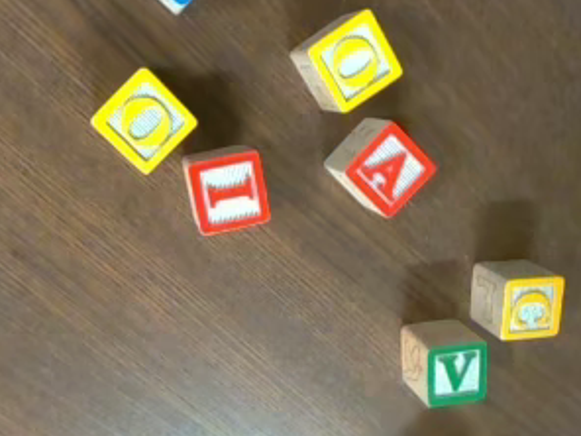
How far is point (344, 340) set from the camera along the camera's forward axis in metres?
0.320

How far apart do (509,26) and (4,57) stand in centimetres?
22.6

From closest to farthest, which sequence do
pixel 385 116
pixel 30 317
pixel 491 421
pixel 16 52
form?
pixel 16 52, pixel 30 317, pixel 385 116, pixel 491 421

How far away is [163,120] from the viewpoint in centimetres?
24.9

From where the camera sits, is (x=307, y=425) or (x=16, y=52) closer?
(x=16, y=52)

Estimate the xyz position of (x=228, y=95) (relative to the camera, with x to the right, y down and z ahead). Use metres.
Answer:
(-0.028, -0.054, 0.283)

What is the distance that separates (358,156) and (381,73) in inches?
1.36

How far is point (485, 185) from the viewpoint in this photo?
0.321 metres

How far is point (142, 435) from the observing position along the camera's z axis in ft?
0.999

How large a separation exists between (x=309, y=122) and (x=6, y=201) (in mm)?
138

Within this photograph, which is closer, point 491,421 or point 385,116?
point 385,116

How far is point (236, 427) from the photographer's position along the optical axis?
0.316 m

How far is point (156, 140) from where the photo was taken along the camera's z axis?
0.250 meters

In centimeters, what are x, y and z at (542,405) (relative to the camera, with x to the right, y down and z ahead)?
(13.7, 10.3, 35.6)

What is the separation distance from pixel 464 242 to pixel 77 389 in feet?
0.662

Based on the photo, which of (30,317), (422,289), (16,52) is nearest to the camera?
(16,52)

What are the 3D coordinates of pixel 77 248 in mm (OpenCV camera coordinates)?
(-96, 14, 279)

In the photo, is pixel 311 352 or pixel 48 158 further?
pixel 311 352

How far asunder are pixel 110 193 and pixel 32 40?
71 mm

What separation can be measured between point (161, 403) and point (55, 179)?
0.119 m

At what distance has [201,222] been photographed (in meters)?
0.261

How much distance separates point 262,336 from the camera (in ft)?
1.013

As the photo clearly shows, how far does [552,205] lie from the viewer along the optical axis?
1.088ft
